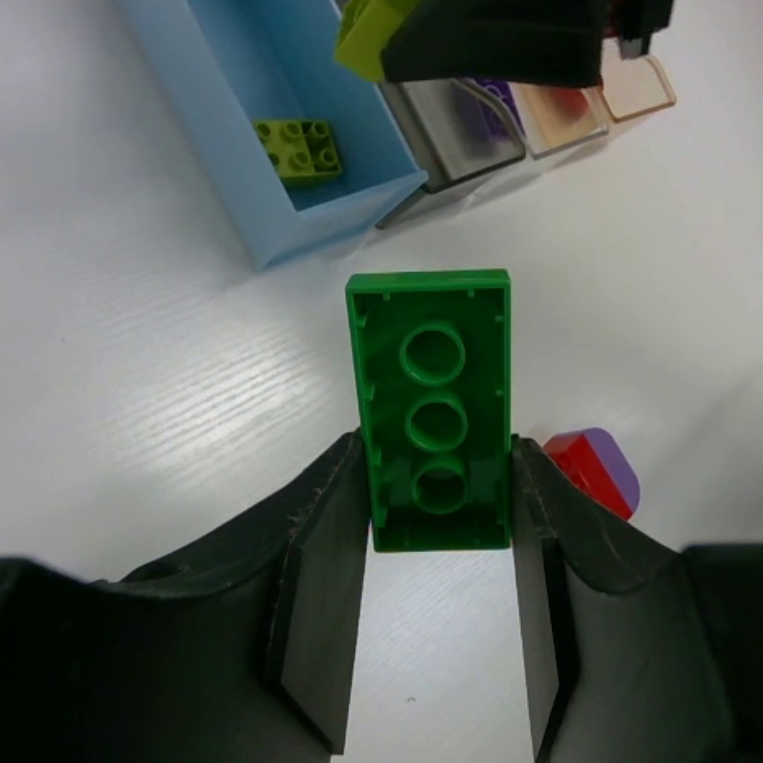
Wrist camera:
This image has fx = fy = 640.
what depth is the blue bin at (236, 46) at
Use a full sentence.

The depth of the blue bin at (236, 46) is 35.4 cm.

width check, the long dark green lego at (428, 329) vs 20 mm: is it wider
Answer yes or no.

Yes.

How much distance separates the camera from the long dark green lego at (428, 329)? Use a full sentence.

Along the camera's viewing axis, the long dark green lego at (428, 329) is 12.8 cm out.

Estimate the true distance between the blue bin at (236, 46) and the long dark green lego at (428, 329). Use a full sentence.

Measured point to point, the blue bin at (236, 46) and the long dark green lego at (428, 329) are 30.9 cm apart.

